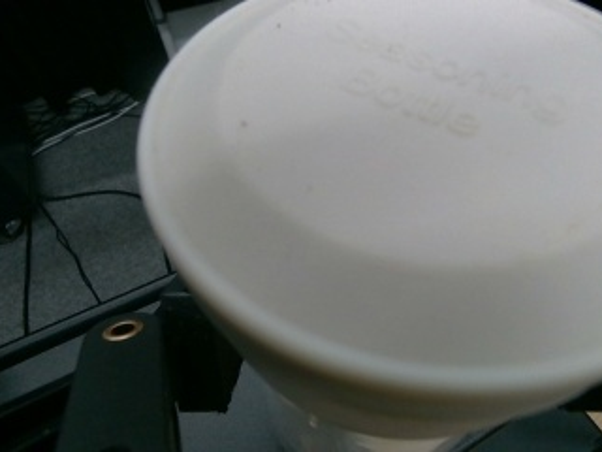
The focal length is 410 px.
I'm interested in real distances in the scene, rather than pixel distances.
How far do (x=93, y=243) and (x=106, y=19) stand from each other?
1.006m

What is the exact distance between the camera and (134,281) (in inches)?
56.13

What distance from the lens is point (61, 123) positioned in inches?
77.46

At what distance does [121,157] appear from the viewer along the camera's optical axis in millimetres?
1792

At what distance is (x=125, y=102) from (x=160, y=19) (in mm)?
464

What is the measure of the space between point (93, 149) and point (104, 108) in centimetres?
30.1

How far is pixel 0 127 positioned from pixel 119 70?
0.567 m

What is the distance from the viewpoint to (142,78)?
2.023 m

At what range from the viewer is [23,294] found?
1.442m

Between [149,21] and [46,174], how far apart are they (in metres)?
0.788

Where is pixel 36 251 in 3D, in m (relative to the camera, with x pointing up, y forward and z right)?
(-0.092, 1.546, -0.947)

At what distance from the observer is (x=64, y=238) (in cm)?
156.2

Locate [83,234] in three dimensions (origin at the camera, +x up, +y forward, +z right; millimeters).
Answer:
(-31, 1572, -796)

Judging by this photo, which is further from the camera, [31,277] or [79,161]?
[79,161]

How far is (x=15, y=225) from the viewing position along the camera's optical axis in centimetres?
162.3

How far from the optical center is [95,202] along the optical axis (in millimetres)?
1661

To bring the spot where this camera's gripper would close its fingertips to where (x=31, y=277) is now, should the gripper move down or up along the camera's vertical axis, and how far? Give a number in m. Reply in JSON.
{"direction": "down", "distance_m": 0.170}

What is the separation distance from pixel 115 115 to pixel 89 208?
21.87 inches

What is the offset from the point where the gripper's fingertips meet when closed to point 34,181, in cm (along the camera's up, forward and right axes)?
(18.6, 162.5, -109.0)

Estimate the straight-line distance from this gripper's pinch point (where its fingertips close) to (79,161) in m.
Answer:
1.957

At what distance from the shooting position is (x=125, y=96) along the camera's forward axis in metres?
2.066

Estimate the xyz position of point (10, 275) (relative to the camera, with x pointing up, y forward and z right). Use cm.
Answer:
(-17.4, 150.0, -100.6)
